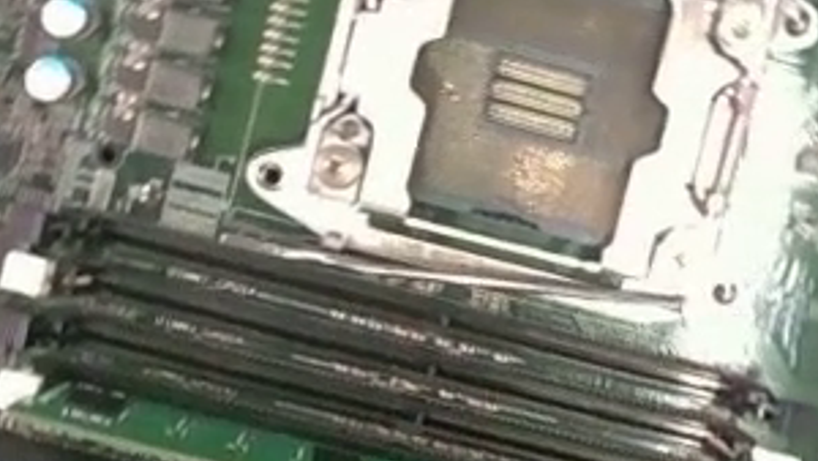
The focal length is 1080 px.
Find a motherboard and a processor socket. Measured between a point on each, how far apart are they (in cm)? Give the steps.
Motherboard: pixel (407, 42), depth: about 20.5 cm
Processor socket: pixel (541, 80), depth: about 21.2 cm
Offset in the image plane: about 2.7 cm
Depth offset = 21.2 - 20.5 = 0.7 cm
Total distance = sqrt(offset in the image plane^2 + depth offset^2) = sqrt(2.7^2 + 0.7^2) = 2.8 cm
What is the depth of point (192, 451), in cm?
18.7
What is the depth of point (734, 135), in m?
0.212
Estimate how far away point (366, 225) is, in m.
0.213
